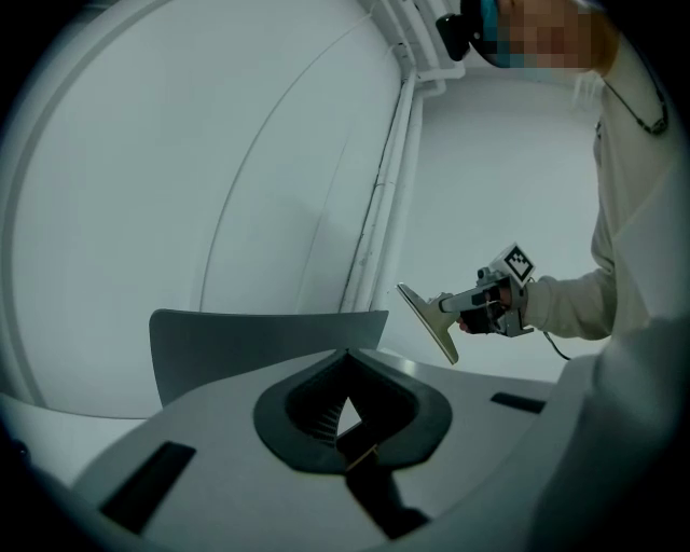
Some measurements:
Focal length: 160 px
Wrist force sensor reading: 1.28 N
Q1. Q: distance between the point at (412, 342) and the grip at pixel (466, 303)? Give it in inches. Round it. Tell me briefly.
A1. 31 inches or so.

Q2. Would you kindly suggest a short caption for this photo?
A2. Person holding a flat-headed device

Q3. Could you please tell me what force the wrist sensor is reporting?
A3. The wrist sensor is reporting a force of 1.28 N.

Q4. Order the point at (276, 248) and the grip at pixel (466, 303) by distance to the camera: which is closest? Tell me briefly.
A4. The grip at pixel (466, 303) is closer.

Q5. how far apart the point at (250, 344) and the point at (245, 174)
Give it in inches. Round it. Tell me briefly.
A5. About 14 inches, straight-line.

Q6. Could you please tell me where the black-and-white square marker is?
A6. It is on the device at the person's hand.

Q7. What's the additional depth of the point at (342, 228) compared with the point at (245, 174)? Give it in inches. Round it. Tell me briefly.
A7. Just about 12 inches.

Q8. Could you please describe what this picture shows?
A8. A wide-angle view past a pale gripper with a black opening shows a person in a light long-sleeved top holding a device with a wide flat head, in a white room with pipes along the wall.

